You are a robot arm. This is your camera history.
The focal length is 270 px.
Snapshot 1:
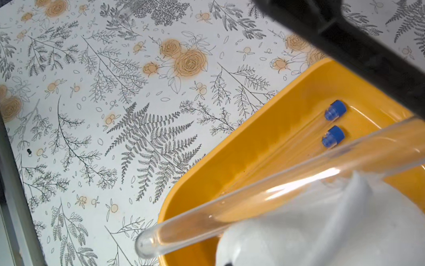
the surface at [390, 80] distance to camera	66 mm.
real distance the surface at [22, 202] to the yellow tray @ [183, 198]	230 mm.
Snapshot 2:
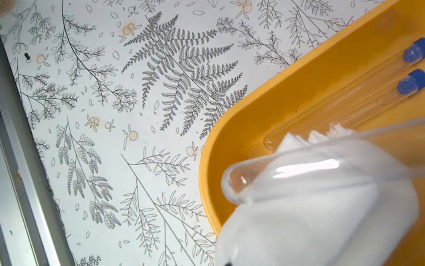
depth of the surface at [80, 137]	267 mm.
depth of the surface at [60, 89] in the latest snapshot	284 mm.
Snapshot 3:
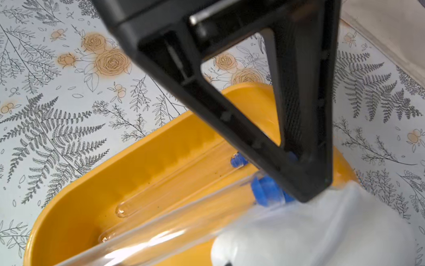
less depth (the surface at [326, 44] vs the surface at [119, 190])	The surface at [326, 44].
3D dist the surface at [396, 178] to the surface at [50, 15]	481 mm.
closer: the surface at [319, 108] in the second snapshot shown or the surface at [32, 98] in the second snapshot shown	The surface at [319, 108] in the second snapshot shown.
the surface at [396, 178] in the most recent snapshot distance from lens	285 mm.
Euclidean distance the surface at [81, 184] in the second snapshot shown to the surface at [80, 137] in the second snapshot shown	41 mm.
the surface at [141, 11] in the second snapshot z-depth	288 mm.
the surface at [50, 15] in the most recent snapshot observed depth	387 mm.
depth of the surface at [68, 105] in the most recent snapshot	330 mm.
